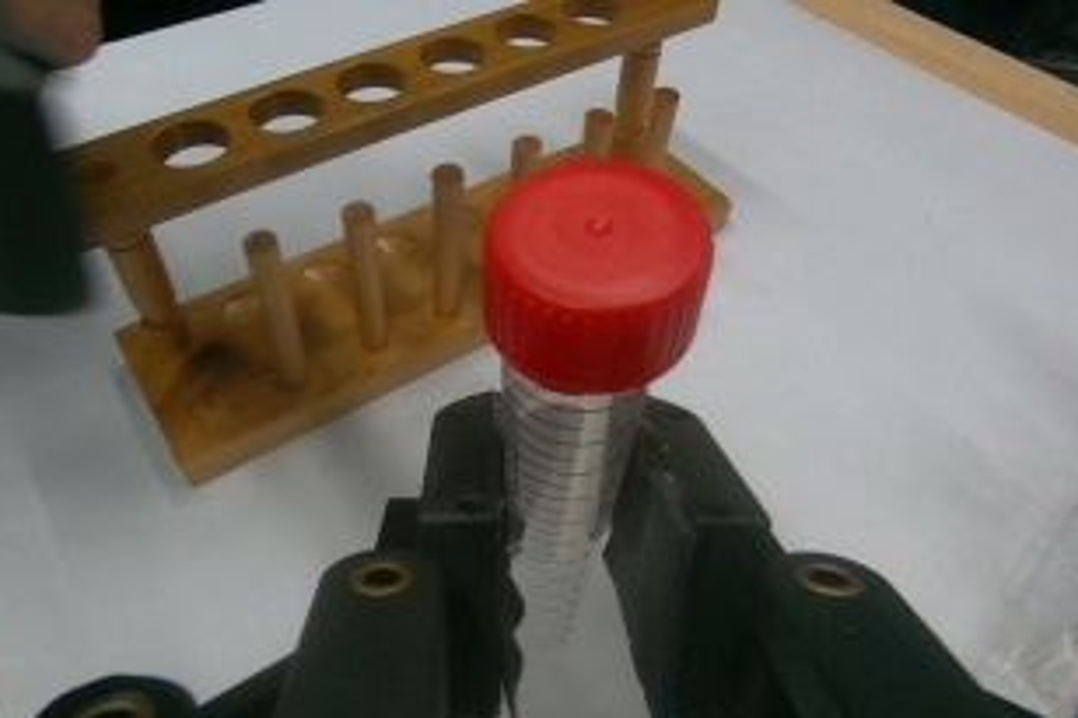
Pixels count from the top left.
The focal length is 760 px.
[request] How far should the jaws open to grab the red screw cap? Answer in cm. Tell me briefly.
[reply] 1.6cm or so.
[request] What is the distance between the camera and the red screw cap? Answer in cm. Answer in a sentence.
[reply] I'd say 5.4cm.
